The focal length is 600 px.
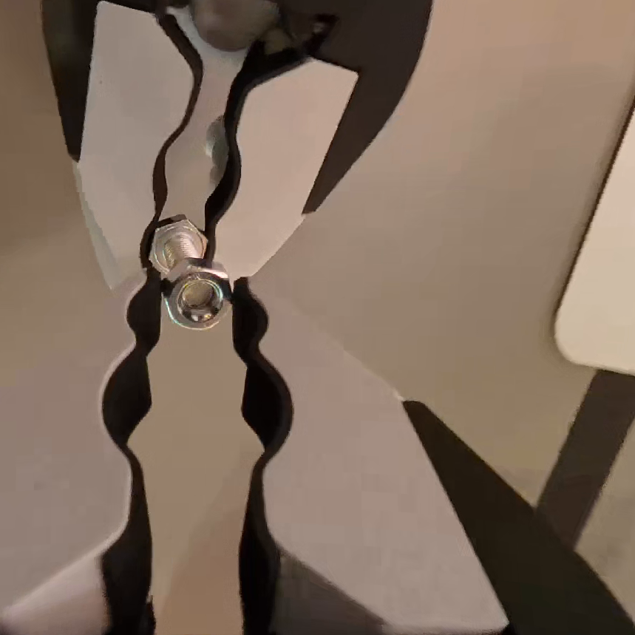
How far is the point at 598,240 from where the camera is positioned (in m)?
0.392

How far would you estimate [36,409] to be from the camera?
83 mm

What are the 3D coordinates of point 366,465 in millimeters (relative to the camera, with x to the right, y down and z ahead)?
(6, 21, 85)

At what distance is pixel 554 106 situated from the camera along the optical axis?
36.2cm

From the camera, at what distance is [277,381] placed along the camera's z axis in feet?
0.324

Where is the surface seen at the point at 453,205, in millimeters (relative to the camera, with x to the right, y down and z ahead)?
(68, -60, 353)

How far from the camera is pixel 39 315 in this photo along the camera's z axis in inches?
10.89

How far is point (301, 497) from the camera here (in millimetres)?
78

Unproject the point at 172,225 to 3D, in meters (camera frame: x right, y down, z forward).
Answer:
(-0.044, -0.027, 0.170)

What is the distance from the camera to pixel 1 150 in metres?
0.253

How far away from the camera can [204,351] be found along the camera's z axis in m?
0.316

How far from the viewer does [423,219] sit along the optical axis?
0.349 meters
